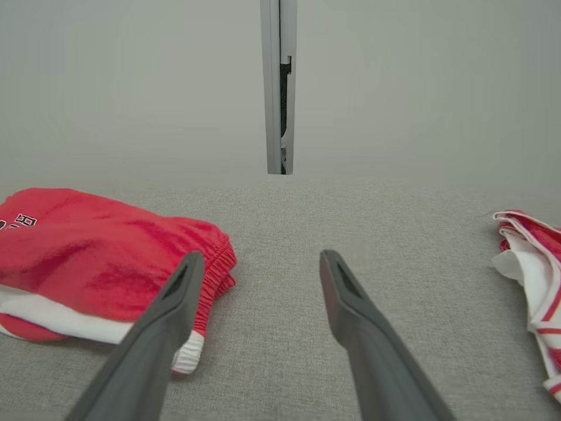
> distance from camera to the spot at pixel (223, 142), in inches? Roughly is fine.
about 28 inches
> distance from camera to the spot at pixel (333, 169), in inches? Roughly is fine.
about 29 inches
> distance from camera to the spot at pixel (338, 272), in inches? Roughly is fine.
about 4 inches
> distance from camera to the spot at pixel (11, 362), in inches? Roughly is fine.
about 6 inches
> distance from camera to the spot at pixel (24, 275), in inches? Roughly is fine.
about 7 inches
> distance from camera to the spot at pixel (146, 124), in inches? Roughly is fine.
about 27 inches
